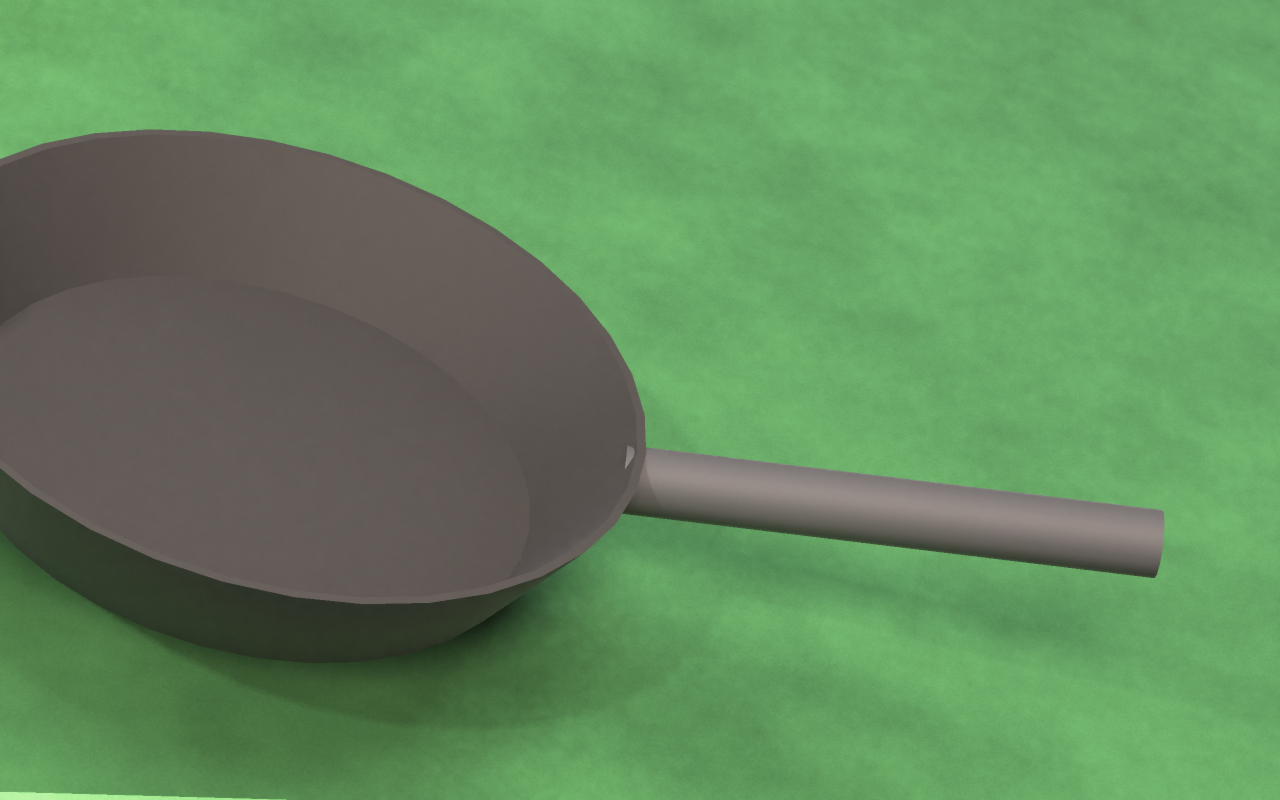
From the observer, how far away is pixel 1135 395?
144.0 cm

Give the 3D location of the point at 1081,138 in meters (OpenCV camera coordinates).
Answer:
(0.179, -0.106, 1.584)

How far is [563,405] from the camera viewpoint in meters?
1.284

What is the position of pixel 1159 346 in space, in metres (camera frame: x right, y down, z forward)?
(0.196, -0.020, 1.472)

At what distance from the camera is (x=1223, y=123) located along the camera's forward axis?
1.630m

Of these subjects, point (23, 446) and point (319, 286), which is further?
point (319, 286)

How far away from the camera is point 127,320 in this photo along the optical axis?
1.286m

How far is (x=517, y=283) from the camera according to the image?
1310mm

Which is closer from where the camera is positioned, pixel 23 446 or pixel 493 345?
pixel 23 446

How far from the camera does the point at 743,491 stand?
123.6cm

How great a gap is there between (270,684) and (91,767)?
0.072 meters

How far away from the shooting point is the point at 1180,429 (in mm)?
1430

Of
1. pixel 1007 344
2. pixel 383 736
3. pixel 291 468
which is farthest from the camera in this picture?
pixel 1007 344

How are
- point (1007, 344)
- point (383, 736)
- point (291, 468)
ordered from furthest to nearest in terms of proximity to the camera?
point (1007, 344) → point (291, 468) → point (383, 736)

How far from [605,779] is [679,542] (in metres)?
0.128

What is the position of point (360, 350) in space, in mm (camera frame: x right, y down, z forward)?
(-94, -17, 1311)

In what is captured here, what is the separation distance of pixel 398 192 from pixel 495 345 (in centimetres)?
6.3

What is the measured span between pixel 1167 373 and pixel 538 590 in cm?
32.3

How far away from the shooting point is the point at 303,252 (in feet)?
4.346

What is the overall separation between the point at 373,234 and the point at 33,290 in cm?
11.9

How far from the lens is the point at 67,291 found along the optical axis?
4.230 feet

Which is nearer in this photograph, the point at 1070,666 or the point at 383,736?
the point at 383,736

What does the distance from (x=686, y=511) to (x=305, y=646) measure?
14.0 cm
